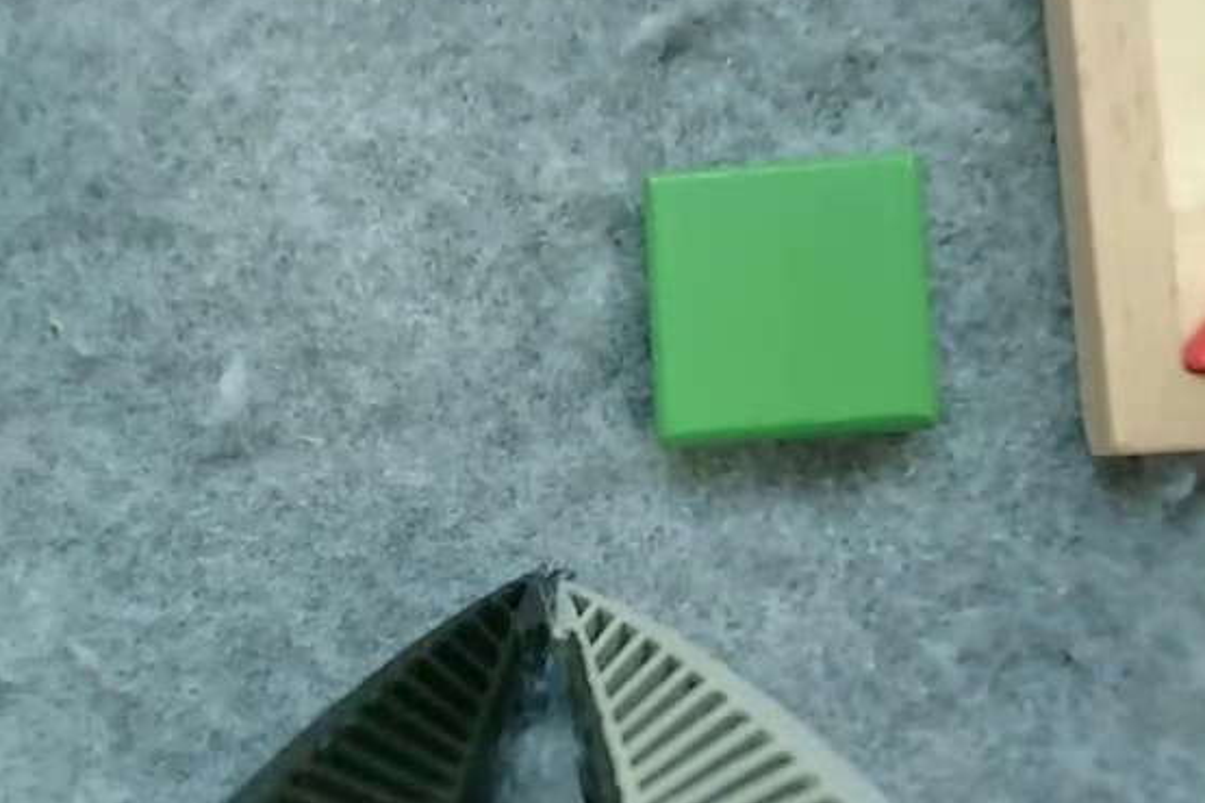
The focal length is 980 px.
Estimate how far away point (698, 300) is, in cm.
12.3
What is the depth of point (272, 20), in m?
0.141
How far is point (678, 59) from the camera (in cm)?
13.5
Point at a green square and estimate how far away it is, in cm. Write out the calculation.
Position in the image: (791, 315)
Endpoints: (652, 307), (927, 291)
Size in the image = √((927 − 652)² + (307 − 291)²) = 275 px
Physical size ≈ 3.4 cm
Distance = focal length × physical size / size in the image = 980 × 3.4 / 275 = 12.1 cm
